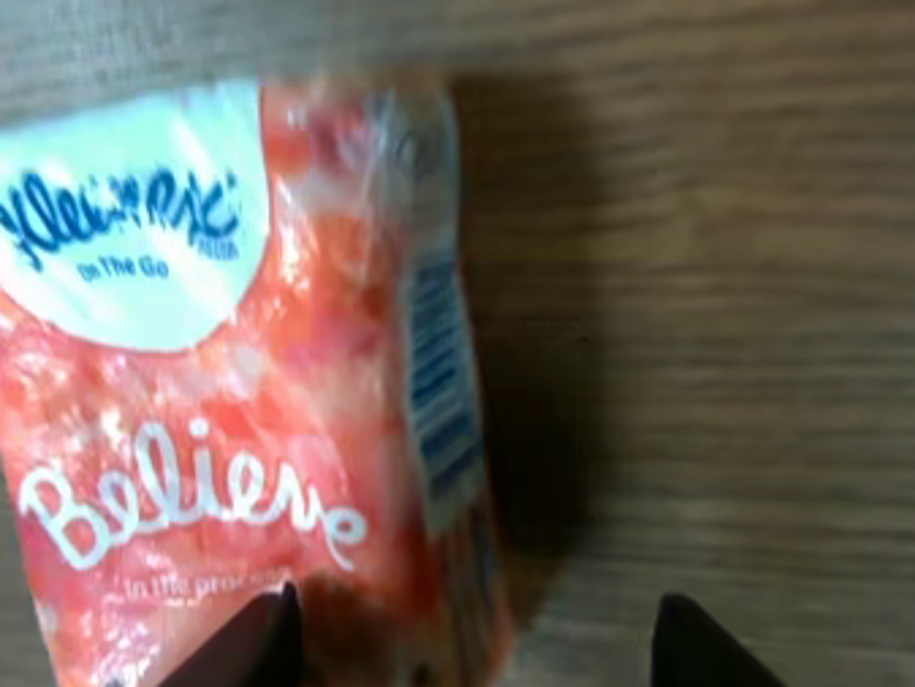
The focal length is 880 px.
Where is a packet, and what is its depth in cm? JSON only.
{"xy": [202, 232], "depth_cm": 8.5}
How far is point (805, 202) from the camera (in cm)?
9.5
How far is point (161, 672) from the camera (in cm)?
10.1
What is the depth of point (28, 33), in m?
0.119
